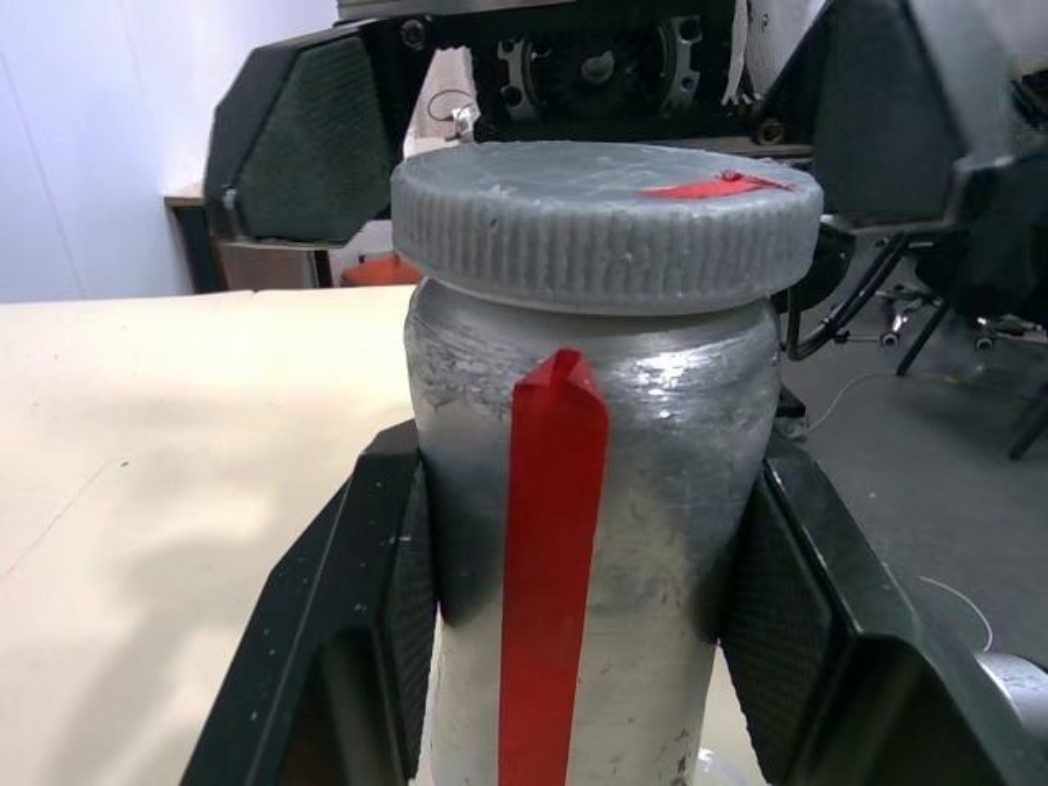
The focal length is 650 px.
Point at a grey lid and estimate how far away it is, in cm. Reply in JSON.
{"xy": [541, 225], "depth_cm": 5.7}
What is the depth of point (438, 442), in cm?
7.2
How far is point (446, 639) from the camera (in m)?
0.085
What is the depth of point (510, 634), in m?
0.073
